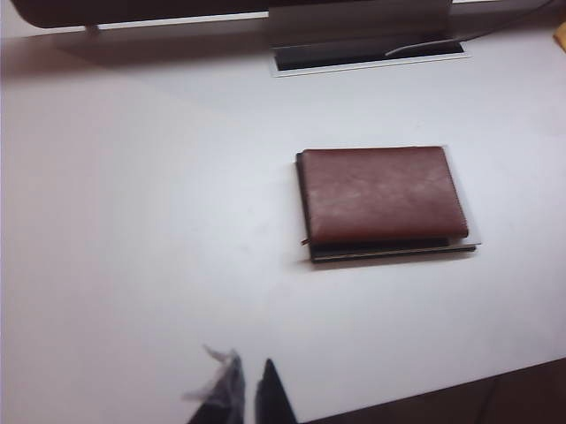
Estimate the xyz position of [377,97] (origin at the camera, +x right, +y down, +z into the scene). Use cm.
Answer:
(15.4, -20.7, 71.8)

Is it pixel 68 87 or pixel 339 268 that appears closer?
pixel 339 268

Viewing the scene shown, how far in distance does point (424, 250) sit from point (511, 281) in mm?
134

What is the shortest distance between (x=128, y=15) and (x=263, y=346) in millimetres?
601

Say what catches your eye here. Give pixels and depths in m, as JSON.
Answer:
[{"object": "black book", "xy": [393, 252], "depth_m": 0.561}, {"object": "red book", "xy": [382, 195], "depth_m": 0.570}]

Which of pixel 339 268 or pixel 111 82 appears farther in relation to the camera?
pixel 111 82

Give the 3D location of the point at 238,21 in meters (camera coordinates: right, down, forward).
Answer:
(-0.101, -0.371, 0.780)

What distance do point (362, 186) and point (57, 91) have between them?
524 millimetres

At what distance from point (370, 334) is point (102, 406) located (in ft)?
1.093

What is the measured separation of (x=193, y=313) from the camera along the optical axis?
1.710ft

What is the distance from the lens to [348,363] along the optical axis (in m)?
0.507

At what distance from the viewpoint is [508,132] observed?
70.4 cm

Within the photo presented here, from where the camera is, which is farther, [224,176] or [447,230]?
[224,176]

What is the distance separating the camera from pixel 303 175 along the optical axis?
58.3 centimetres

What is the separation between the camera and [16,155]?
60.7 cm

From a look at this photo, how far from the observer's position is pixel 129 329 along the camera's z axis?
1.660ft

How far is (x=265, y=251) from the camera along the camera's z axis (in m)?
0.568

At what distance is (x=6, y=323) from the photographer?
0.498m
